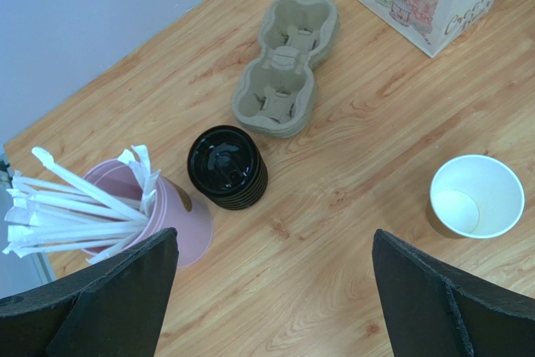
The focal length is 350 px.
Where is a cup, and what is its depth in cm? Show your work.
Pixel: (477, 191)
Edges: (430, 195), (524, 197)
Size in pixels = √((524 − 430)² + (197 − 195)²) = 94 px
True size ≈ 10.5 cm
Distance = focal length × true size / size in pixels = 350 × 10.5 / 94 = 39.1 cm
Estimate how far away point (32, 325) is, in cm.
6.1
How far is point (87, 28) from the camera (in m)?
0.536
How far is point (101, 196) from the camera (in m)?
0.371
